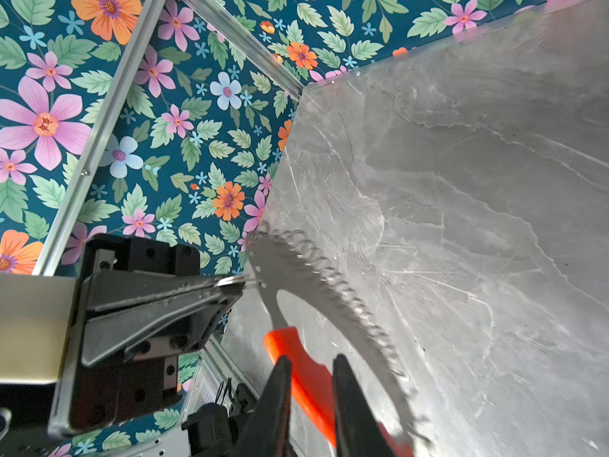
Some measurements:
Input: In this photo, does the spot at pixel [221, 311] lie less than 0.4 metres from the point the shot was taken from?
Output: yes
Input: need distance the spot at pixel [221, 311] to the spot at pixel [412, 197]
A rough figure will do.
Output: 0.36 metres
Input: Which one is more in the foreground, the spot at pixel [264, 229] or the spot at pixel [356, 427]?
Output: the spot at pixel [356, 427]
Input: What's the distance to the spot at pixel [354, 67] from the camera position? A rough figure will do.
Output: 0.63 metres
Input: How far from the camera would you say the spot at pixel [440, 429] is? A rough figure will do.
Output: 0.32 metres
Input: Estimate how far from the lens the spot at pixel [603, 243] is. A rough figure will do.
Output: 0.26 metres
